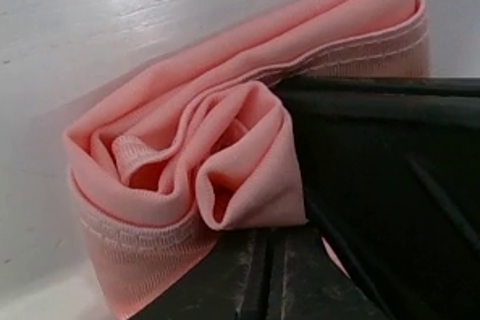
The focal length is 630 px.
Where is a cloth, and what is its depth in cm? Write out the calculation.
Position in the image: (185, 157)
Endpoints: (209, 40), (305, 218)
Size in the image = sqrt((305 - 209)**2 + (218 - 40)**2) = 202 px
Actual size ~ 3.9 cm
Distance = focal length * actual size / size in the image = 630 * 3.9 / 202 = 12.2 cm
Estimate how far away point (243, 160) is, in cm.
11.3
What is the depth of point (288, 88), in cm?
12.6
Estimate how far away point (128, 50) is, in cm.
11.4
